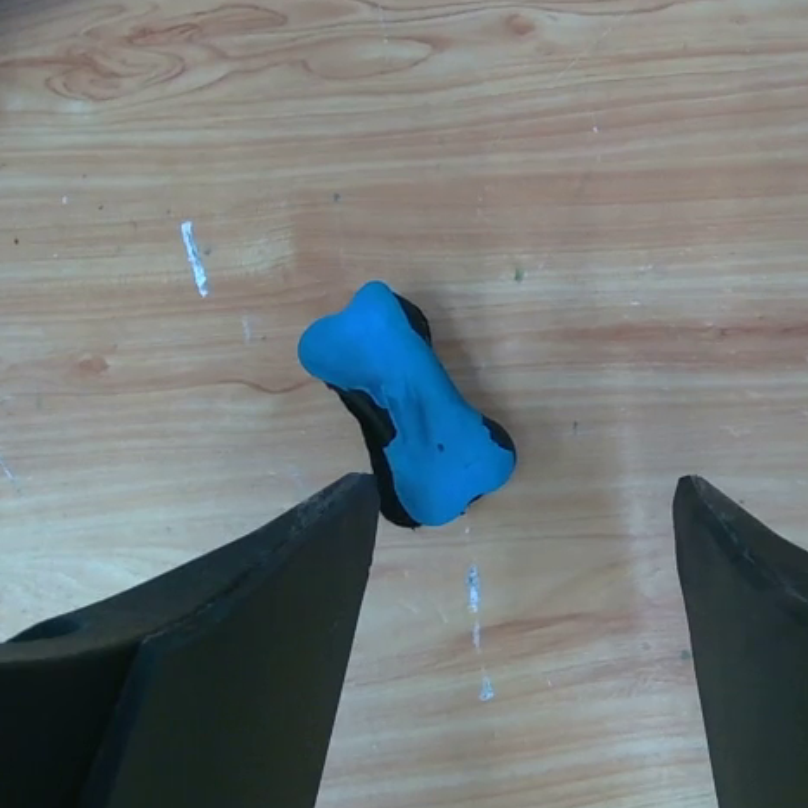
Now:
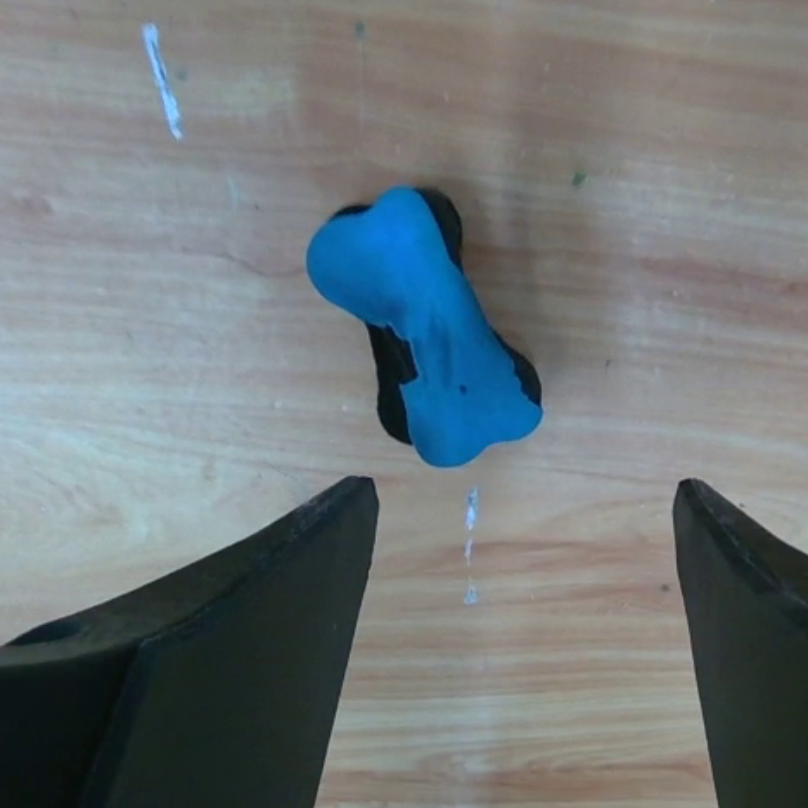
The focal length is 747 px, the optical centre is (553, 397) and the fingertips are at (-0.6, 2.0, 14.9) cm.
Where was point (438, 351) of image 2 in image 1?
[414, 412]
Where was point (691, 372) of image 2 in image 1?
[654, 423]
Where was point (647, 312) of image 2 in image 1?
[601, 374]
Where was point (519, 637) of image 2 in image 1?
[544, 735]
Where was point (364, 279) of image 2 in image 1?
[346, 362]
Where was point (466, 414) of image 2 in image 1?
[446, 469]
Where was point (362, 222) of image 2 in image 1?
[341, 316]
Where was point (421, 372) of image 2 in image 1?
[400, 431]
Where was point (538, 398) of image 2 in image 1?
[511, 450]
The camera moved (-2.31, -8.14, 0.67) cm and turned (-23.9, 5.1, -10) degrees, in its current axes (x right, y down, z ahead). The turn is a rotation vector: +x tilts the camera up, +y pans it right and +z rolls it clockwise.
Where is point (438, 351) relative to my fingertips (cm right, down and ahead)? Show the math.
Match in image 1: (414, 412)
Lens distortion: small
Without the rotation = (414, 412) rotated by (23.9, -5.1, 10) degrees = (356, 47)
Parallax in y = 47 - 351 = -304 px
Pixels from centre = 47 - 397 = -350 px
Depth = (focal length * move down - pixels from centre * move ahead) / parallax = (747 * (-8.14) - (-350) * 0.67) / (-304) = (-6080.58 - (-234.5)) / (-304) = -5846.08 / (-304) = 19.2 cm
Right of the camera = (x - centre x) * depth / focal length = (438 - 553) * 19.2 / 747 = -3.0 cm
Down from the camera = (y - centre y) * depth / focal length = (351 - 397) * 19.2 / 747 = -1.2 cm
From the fingertips = (right, down, depth) - fingertips = (-3.0, -1.2, 19.2) - (-0.6, 2.0, 14.9) = (-2.4, -3.2, 4.3) cm
Between the fingers? no
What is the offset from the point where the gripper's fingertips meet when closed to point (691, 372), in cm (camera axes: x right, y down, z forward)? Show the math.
Match in image 1: (654, 423)
Lens distortion: small
Without the rotation = (654, 423) rotated by (23.9, -5.1, 10) degrees = (613, 112)
Parallax in y = 112 - 372 = -260 px
Pixels from centre = 112 - 397 = -285 px
Depth = (focal length * move down - pixels from centre * move ahead) / parallax = (747 * (-8.14) - (-285) * 0.67) / (-260) = (-6080.58 - (-190.95)) / (-260) = -5889.63 / (-260) = 22.7 cm
Right of the camera = (x - centre x) * depth / focal length = (691 - 553) * 22.7 / 747 = 4.2 cm
Down from the camera = (y - centre y) * depth / focal length = (372 - 397) * 22.7 / 747 = -0.8 cm
From the fingertips = (right, down, depth) - fingertips = (4.2, -0.8, 22.7) - (-0.6, 2.0, 14.9) = (4.8, -2.8, 7.8) cm
Between the fingers? no
